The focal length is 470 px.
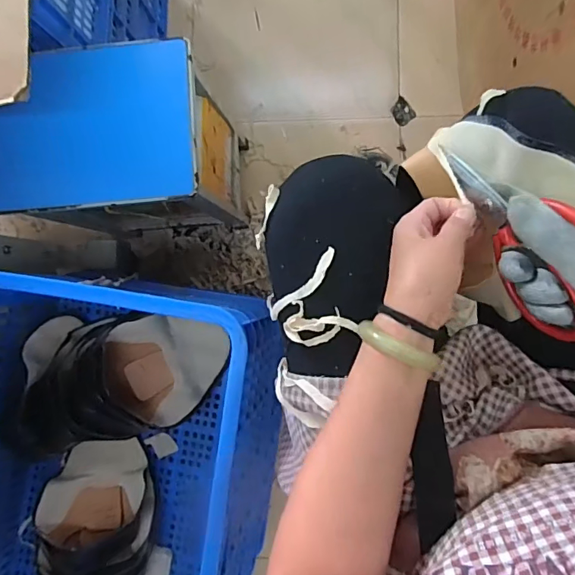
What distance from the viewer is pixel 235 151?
97.1 centimetres

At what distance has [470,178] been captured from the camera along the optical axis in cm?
38.3

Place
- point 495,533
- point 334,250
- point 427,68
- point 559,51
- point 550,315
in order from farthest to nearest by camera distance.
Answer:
point 427,68
point 559,51
point 334,250
point 550,315
point 495,533

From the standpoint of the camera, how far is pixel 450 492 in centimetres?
37.7

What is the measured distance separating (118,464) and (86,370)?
18.8 centimetres

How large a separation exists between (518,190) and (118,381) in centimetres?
62.2

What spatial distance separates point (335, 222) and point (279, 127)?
77.1 cm

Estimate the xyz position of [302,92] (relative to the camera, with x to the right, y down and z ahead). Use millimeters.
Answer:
(36, -458, 1065)

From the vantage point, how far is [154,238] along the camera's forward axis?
3.803 feet

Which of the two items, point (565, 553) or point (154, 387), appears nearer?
point (565, 553)

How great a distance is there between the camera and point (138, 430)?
75.7 cm

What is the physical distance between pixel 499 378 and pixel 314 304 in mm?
186

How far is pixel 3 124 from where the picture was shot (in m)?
0.671

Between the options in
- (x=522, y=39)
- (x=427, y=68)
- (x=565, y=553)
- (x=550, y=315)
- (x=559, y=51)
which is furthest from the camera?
(x=427, y=68)

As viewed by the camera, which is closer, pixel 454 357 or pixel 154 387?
pixel 454 357

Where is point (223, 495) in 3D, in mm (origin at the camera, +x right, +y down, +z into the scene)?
(-66, 217, 515)

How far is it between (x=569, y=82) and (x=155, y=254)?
83.7 centimetres

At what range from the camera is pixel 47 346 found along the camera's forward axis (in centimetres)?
74.0

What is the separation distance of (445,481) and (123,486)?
23.30 inches

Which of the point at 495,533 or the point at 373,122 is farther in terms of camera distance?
the point at 373,122

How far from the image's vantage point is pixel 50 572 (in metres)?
0.750

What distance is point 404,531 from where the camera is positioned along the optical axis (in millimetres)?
383

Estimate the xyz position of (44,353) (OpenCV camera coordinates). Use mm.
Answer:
(-367, 97, 735)
